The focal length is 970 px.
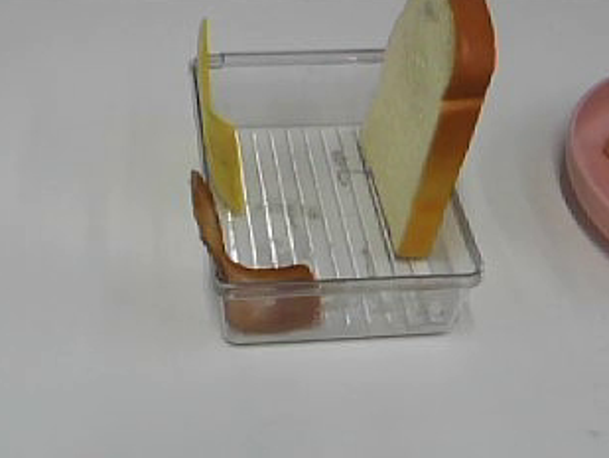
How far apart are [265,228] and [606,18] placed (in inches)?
13.71

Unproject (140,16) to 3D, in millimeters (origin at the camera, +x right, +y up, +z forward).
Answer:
(-116, 150, 695)

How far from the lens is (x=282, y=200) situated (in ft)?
1.88

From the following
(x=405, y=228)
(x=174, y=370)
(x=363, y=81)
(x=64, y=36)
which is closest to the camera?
(x=174, y=370)

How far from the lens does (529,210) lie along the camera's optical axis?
587 mm

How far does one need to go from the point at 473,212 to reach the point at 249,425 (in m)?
0.20

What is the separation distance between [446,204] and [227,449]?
174 millimetres

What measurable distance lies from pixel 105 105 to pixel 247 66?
0.10 metres

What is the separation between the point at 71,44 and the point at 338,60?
19.2 centimetres

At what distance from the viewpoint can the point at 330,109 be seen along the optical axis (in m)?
0.62

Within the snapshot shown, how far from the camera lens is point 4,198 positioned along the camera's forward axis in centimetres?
55.1

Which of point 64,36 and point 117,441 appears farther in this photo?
point 64,36

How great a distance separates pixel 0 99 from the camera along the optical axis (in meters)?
0.61

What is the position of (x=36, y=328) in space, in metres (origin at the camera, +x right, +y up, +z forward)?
(-0.136, -0.051, 0.487)

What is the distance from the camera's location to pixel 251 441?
45.2cm

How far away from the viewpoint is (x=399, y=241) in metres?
0.54

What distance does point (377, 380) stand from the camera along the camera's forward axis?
0.48m

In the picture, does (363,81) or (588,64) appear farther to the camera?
(588,64)

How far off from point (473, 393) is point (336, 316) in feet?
0.26

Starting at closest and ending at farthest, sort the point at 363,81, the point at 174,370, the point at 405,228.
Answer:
the point at 174,370 < the point at 405,228 < the point at 363,81

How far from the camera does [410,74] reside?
0.53 metres

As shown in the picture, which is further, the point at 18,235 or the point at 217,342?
the point at 18,235

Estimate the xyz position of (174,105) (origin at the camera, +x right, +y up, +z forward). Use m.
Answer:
(-0.084, 0.079, 0.627)
